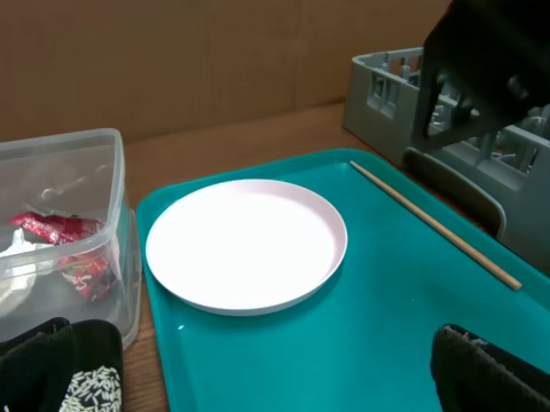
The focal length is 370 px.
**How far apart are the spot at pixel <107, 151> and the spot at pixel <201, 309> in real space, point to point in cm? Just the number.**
17.9

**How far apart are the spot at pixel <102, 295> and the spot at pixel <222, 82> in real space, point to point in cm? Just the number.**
43.1

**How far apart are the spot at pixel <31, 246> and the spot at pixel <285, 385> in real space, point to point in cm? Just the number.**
25.0

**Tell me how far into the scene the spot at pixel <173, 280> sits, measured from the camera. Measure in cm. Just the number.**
31.4

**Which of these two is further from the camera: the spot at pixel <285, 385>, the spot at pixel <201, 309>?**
spot at pixel <201, 309>

